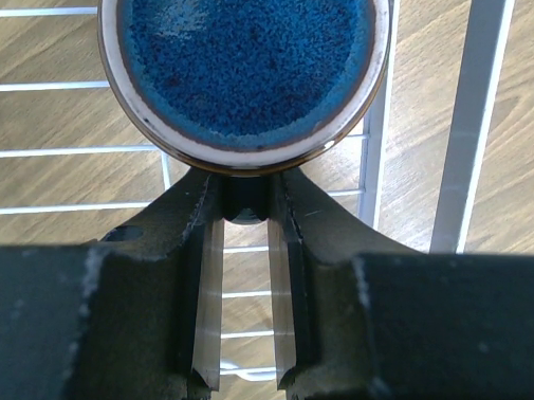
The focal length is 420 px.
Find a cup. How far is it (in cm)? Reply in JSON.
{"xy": [243, 33], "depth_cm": 9.1}
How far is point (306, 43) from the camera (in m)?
0.091
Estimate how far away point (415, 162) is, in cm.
21.3
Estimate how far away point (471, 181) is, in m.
0.222
